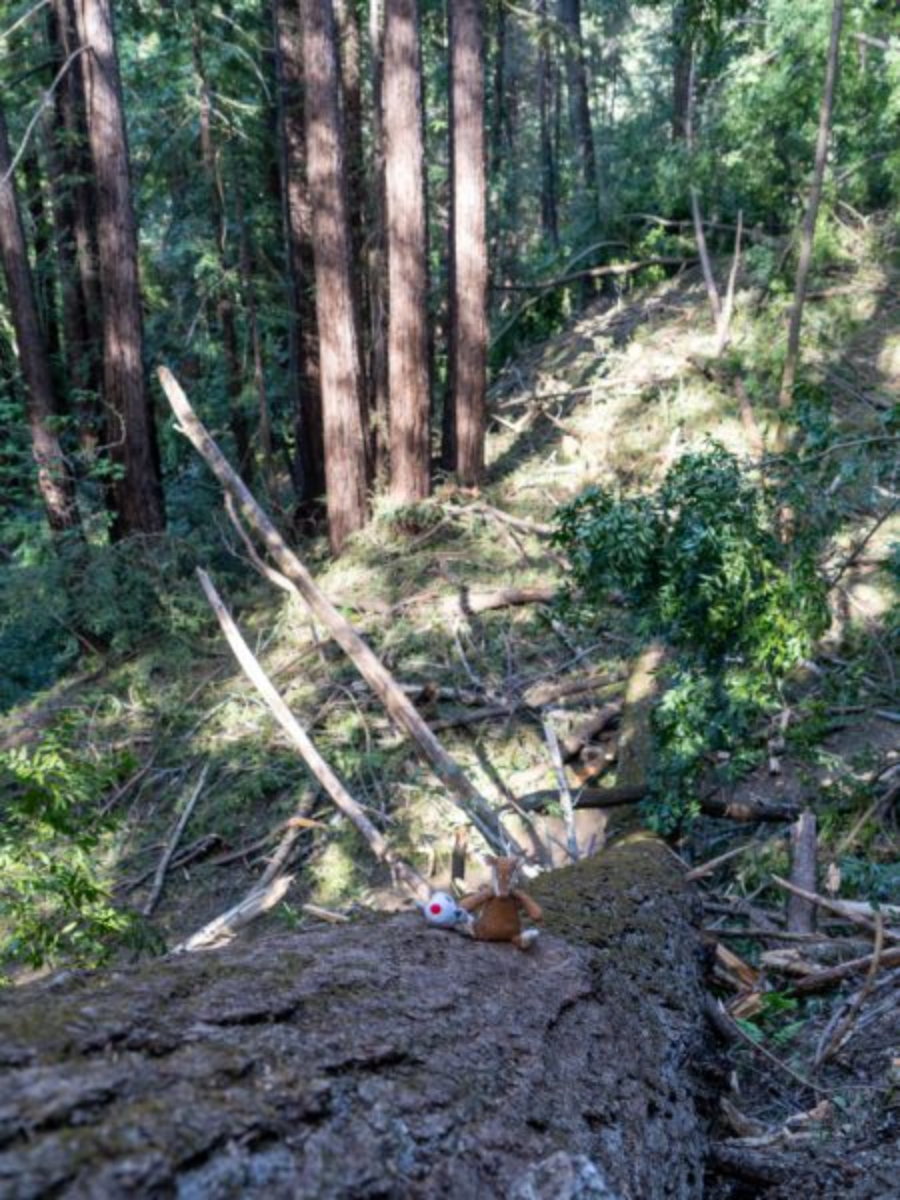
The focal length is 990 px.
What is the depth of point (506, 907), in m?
3.238
